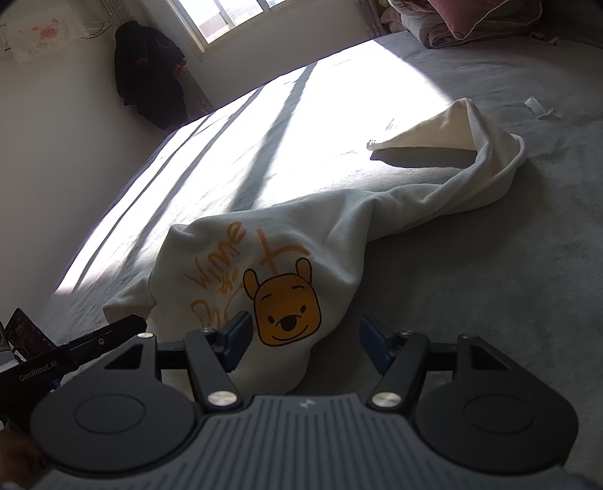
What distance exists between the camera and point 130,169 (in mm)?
1831

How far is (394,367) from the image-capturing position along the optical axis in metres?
0.07

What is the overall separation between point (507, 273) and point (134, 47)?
8.924 feet

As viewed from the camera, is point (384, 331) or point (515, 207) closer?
point (384, 331)

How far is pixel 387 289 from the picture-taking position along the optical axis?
194 millimetres

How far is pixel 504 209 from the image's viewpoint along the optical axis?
0.18 m

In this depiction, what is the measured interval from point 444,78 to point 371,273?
440 millimetres

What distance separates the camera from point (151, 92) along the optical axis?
5.868ft

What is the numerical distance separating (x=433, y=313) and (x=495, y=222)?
93 mm

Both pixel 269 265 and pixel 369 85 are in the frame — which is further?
pixel 369 85

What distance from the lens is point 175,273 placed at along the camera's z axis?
0.20 meters

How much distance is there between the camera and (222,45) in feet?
6.25

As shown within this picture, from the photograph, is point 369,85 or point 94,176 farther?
point 94,176

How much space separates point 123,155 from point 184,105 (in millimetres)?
694

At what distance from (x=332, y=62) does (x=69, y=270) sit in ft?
4.36

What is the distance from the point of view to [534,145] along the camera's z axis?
8.14 inches

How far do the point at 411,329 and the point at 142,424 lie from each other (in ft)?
0.53

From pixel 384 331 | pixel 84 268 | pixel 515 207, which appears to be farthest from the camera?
pixel 84 268

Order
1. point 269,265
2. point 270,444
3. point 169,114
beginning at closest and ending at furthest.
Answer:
point 270,444 < point 269,265 < point 169,114

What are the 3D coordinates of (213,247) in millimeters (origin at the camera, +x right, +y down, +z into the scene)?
(-62, -2, 184)

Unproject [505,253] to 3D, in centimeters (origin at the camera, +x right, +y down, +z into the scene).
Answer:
(14.2, 0.3, 16.2)

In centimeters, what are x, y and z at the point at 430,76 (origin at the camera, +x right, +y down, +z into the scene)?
(24.5, -33.9, 43.2)

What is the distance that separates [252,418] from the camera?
0.05m
